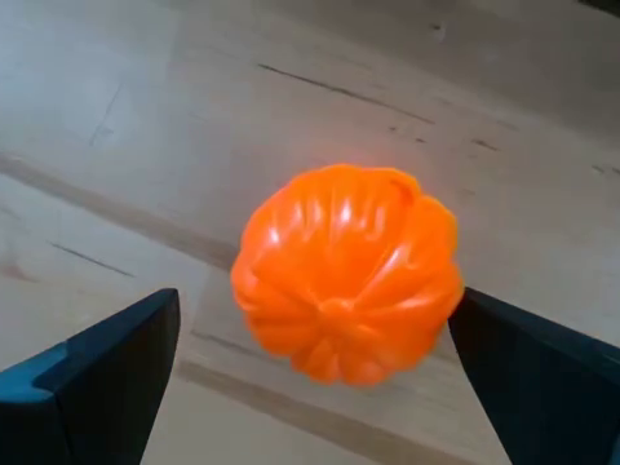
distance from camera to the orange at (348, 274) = 9cm
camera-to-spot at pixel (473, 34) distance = 10cm
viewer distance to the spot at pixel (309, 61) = 11cm
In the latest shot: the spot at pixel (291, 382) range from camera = 13cm
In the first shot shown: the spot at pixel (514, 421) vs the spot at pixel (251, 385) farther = The spot at pixel (251, 385)
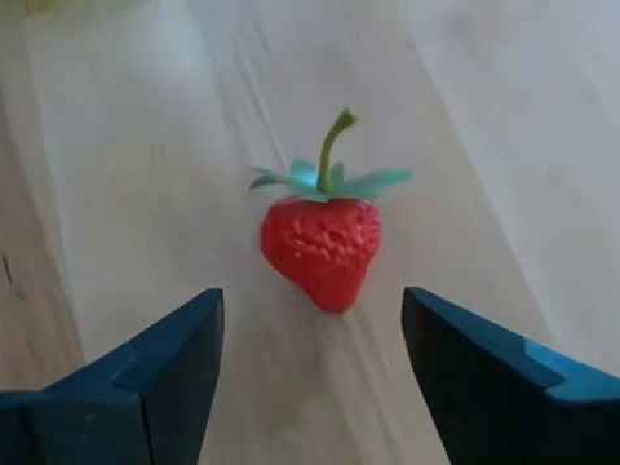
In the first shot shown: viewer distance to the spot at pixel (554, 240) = 12cm
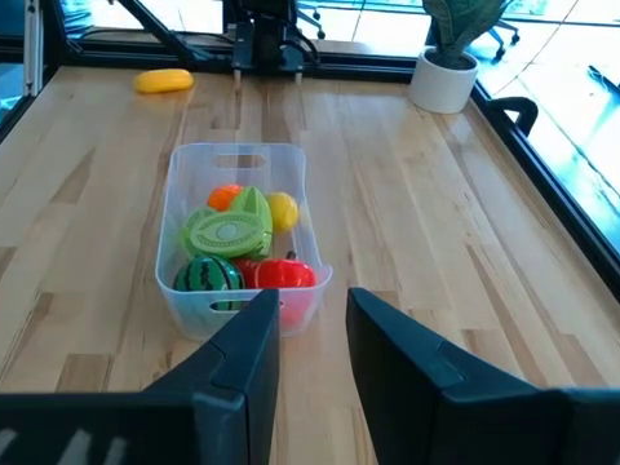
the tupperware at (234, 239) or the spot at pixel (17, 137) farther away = The spot at pixel (17, 137)
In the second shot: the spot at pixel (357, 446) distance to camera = 12cm
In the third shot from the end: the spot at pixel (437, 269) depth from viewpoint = 9cm
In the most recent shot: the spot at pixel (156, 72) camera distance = 64cm
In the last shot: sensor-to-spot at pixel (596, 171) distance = 210cm
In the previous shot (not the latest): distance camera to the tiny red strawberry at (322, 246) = 11cm
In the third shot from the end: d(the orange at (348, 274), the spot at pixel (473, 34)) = 7cm
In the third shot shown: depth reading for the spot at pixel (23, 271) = 37cm
